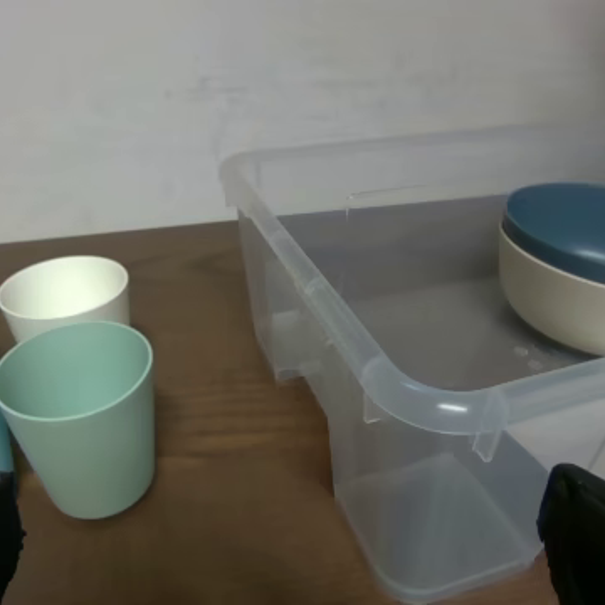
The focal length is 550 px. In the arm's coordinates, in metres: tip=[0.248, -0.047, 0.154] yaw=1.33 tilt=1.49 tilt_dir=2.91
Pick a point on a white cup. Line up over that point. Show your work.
White cup: at (69, 291)
Where the gripper would land: below the picture
Error right in the picture ≈ -0.134 m
Error up in the picture ≈ 0.252 m
Picture right, in the arm's axes = (cos(yaw), sin(yaw)) = (cos(1.33), sin(1.33)) = (0.238, 0.971)
Picture up, in the arm's axes = (-sin(yaw), cos(yaw)) = (-0.971, 0.238)
Move = error right × picture right + error up × picture up = -0.134 × (0.238, 0.971) + 0.252 × (-0.971, 0.238) = (-0.277, -0.070) m
Target = tip + move = (0.248, -0.047) + (-0.277, -0.070) = (-0.029, -0.117) m
Distance to move = √((-0.277)² + (-0.070)²) = 0.286 m
Lined up before the move (within 0.02 m)? 0.286 ≥ 0.02, so no
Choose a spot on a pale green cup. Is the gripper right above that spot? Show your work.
Pale green cup: at (73, 377)
Where the gripper would land: below the picture
Error right in the picture ≈ -0.112 m
Error up in the picture ≈ 0.178 m
Picture right, in the arm's axes = (cos(yaw), sin(yaw)) = (cos(1.33), sin(1.33)) = (0.238, 0.971)
Picture up, in the arm's axes = (-sin(yaw), cos(yaw)) = (-0.971, 0.238)
Move = error right × picture right + error up × picture up = -0.112 × (0.238, 0.971) + 0.178 × (-0.971, 0.238) = (-0.199, -0.066) m
Target = tip + move = (0.248, -0.047) + (-0.199, -0.066) = (0.049, -0.113) m
Distance to move = √((-0.199)² + (-0.066)²) = 0.210 m
Lined up (within 0.02 m)? 0.210 ≥ 0.02, so no
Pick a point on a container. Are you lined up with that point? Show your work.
Container: at (461, 402)
Where the gripper would land: below the picture
Error right in the picture ≈ 0.058 m
Error up in the picture ≈ 0.061 m
Picture right, in the arm's axes = (cos(yaw), sin(yaw)) = (cos(1.33), sin(1.33)) = (0.238, 0.971)
Picture up, in the arm's axes = (-sin(yaw), cos(yaw)) = (-0.971, 0.238)
Move = error right × picture right + error up × picture up = 0.058 × (0.238, 0.971) + 0.061 × (-0.971, 0.238) = (-0.045, 0.071) m
Target = tip + move = (0.248, -0.047) + (-0.045, 0.071) = (0.203, 0.024) m
Distance to move = √((-0.045)² + 0.071²) = 0.084 m
Lined up (within 0.02 m)? 0.084 ≥ 0.02, so no
